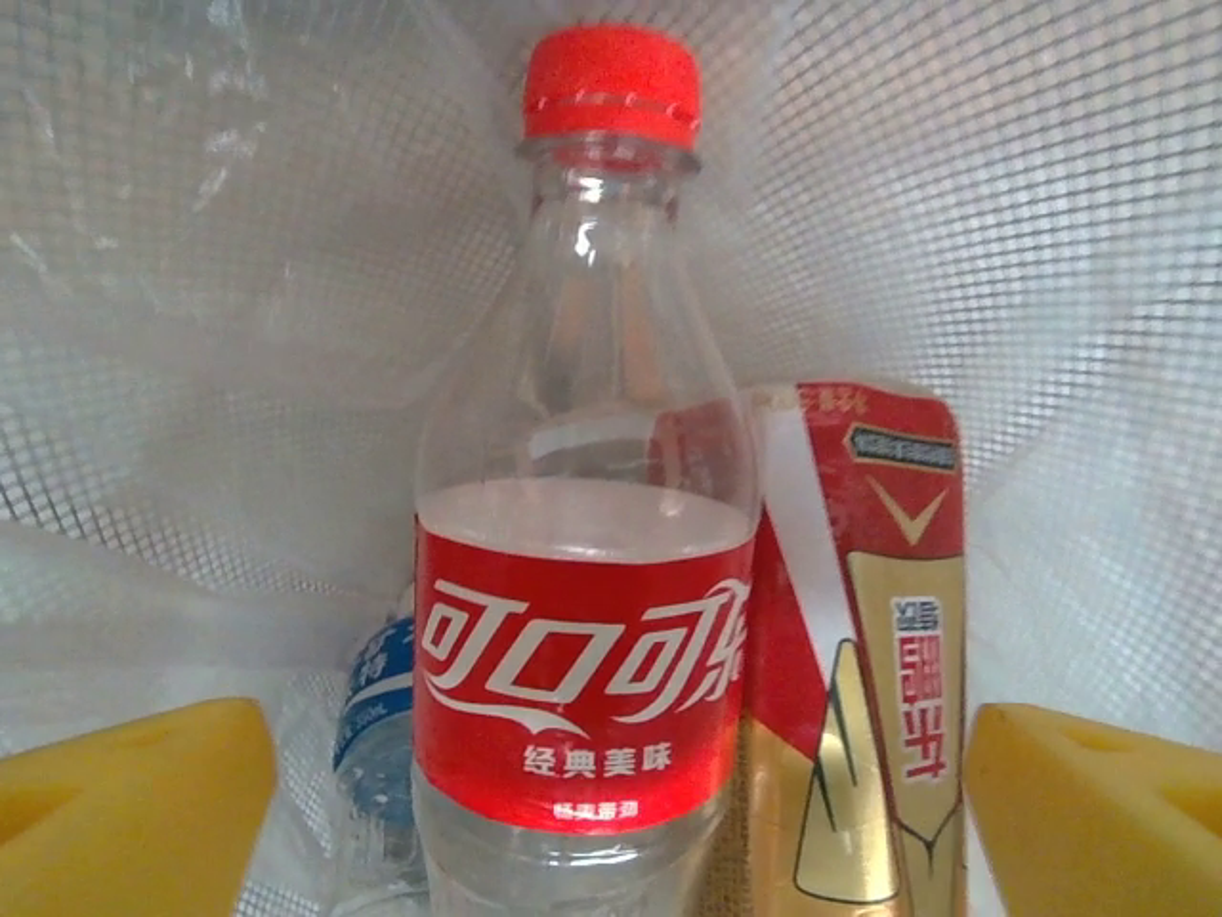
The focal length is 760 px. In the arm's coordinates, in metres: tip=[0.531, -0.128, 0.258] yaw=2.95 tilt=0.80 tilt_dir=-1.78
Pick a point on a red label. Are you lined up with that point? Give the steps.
Red label: at (579, 688)
Where the gripper would land, going straight down: (614, 736)
Error right in the picture ≈ -0.005 m
Error up in the picture ≈ 0.007 m
Picture right, in the arm's axes = (cos(yaw), sin(yaw)) = (cos(2.95), sin(2.95)) = (-0.982, 0.190)
Picture up, in the arm's axes = (-sin(yaw), cos(yaw)) = (-0.190, -0.982)
Move = error right × picture right + error up × picture up = -0.005 × (-0.982, 0.190) + 0.007 × (-0.190, -0.982) = (0.004, -0.008) m
New position = tip + move = (0.531, -0.128) + (0.004, -0.008) = (0.535, -0.136) m
Length of the move = √(0.004² + (-0.008)²) = 0.009 m
Lined up (within 0.02 m)? 0.009 < 0.02, so yes
